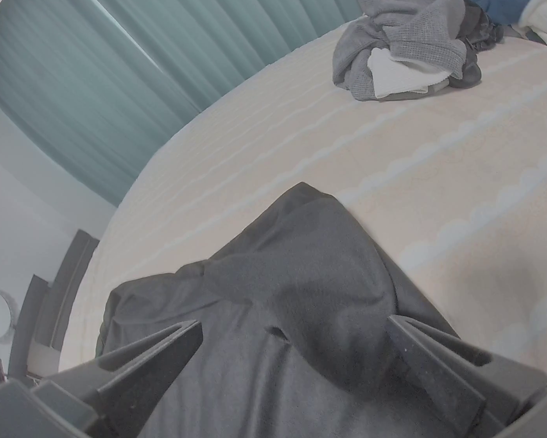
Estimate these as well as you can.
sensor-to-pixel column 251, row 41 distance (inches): 41.2
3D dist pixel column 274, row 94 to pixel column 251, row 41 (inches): 39.3
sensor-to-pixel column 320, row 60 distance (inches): 18.7
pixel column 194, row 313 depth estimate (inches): 7.6
